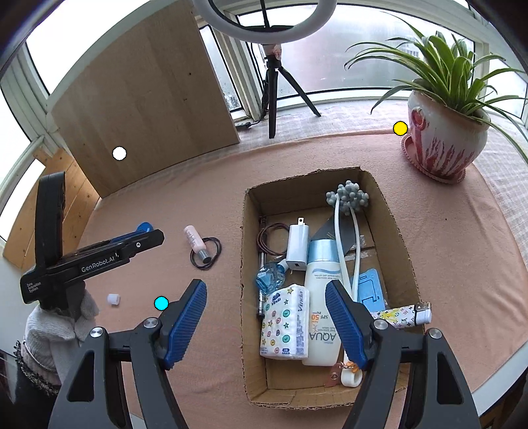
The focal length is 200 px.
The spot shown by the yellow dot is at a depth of thirty-four centimetres.
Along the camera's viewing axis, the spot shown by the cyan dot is twenty-eight centimetres out.
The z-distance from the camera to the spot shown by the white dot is forty-four centimetres.
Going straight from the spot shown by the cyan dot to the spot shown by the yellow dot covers fifty-nine centimetres.
